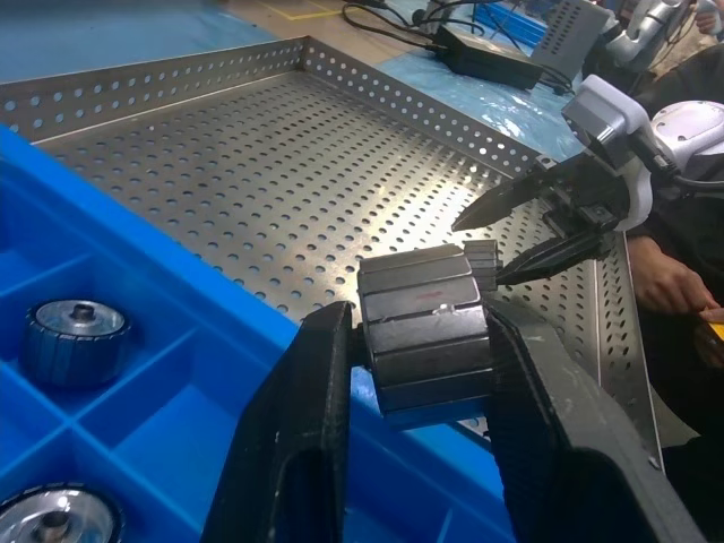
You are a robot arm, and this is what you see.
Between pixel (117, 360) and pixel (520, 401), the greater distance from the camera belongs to pixel (117, 360).
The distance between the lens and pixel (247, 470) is 5.9 cm.
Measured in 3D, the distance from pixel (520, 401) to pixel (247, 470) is 4.2 cm.
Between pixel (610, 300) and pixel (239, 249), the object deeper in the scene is pixel (610, 300).
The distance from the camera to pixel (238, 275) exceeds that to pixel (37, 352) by 10.3 cm.
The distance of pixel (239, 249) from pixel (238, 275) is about 2.5 cm.
